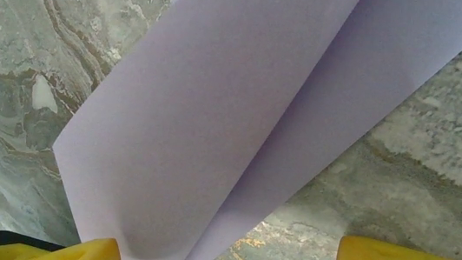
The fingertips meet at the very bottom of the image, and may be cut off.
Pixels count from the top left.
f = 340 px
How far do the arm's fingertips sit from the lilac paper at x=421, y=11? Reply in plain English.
Around 7.6 cm to the lilac paper at x=421, y=11.
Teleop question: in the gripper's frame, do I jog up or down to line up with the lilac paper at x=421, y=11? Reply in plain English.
Go up.
